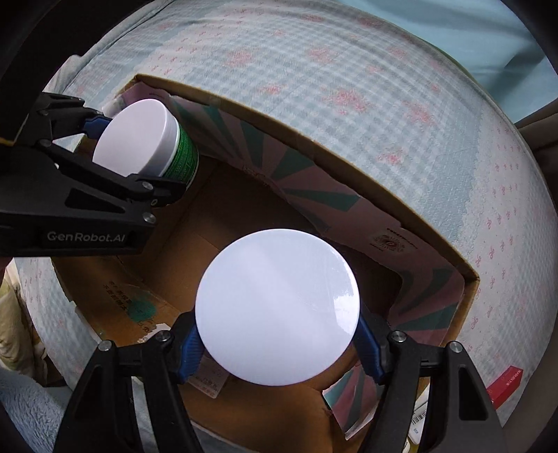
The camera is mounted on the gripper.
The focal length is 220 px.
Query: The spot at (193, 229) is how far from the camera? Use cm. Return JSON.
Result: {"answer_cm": 19.4}
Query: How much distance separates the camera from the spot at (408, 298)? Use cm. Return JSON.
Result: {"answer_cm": 14.8}
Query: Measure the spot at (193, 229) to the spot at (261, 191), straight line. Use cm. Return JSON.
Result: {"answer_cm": 7.5}
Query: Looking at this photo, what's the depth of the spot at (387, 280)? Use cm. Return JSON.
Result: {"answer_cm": 18.0}
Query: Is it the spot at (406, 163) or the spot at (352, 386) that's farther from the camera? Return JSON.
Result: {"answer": "spot at (406, 163)"}
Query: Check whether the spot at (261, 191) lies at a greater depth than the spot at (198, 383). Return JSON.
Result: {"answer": true}
